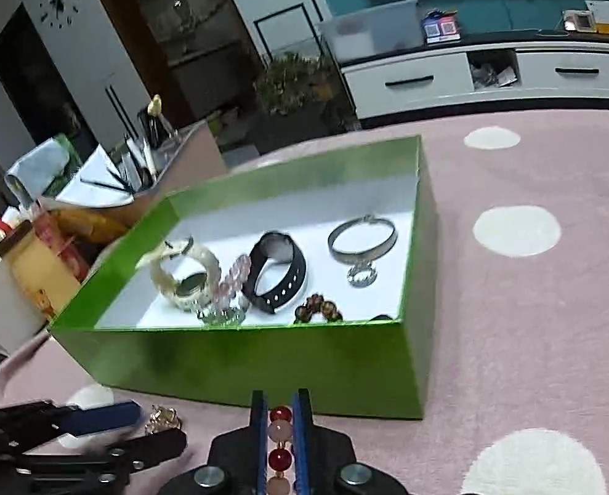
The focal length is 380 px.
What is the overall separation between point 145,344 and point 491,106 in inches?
73.16

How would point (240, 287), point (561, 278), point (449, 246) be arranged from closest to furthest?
point (561, 278)
point (449, 246)
point (240, 287)

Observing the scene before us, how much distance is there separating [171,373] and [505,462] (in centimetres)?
19.7

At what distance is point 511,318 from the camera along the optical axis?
0.672 ft

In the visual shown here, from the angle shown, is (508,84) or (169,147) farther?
(508,84)

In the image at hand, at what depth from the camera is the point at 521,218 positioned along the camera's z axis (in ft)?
0.908

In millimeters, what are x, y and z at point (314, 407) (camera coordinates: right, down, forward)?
(6, 87, 194)

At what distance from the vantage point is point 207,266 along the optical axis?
12.30 inches

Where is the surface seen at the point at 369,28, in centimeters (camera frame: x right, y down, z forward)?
(31.5, -104.5, 156.2)

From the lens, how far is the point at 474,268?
252 mm

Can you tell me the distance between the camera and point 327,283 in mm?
292

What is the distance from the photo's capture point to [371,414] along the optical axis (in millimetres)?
181

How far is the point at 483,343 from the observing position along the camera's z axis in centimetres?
19.9

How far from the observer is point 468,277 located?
247 millimetres

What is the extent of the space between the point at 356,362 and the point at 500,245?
0.566 ft

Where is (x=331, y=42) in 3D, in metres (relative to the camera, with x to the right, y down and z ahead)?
(0.141, -1.002, 1.652)

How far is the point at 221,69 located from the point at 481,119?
139.19 inches

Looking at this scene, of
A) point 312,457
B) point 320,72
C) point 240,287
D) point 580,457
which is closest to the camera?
point 312,457

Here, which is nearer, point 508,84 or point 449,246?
point 449,246

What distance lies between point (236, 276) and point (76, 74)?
3152 millimetres

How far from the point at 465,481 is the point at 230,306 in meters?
0.224

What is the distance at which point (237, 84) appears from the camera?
364.5 centimetres

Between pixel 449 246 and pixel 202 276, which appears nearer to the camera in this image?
pixel 449 246
